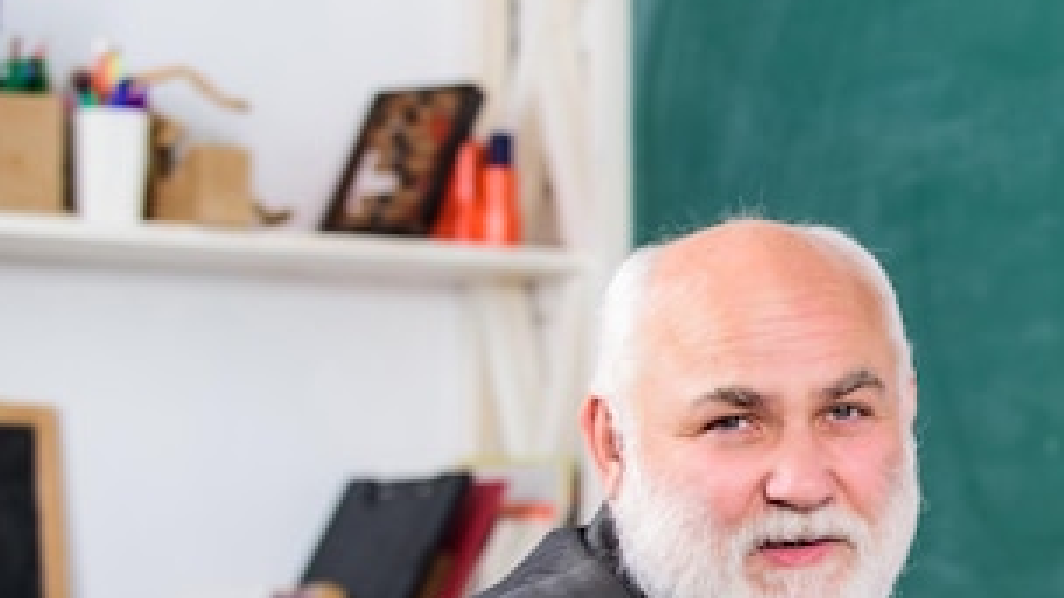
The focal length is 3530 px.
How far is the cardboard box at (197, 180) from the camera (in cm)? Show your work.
Opposite edges: (149, 196), (254, 196)
Physical size ≈ 13.9 cm
Size in pixels = 254 - 149 = 105 px
Distance = focal length · physical size / size in pixels = 3530 · 13.9 / 105 = 467.3 cm
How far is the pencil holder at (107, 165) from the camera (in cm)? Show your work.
Opposite edges: (111, 105), (111, 224)
Physical size ≈ 15.3 cm
Size in pixels = 224 - 105 = 119 px
Distance = focal length · physical size / size in pixels = 3530 · 15.3 / 119 = 453.9 cm
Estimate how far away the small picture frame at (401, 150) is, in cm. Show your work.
Opposite edges: (322, 229), (480, 89)
Physical size ≈ 28.9 cm
Size in pixels = √((480 - 322)² + (229 - 89)²) = 211 px
Distance = focal length · physical size / size in pixels = 3530 · 28.9 / 211 = 483.5 cm
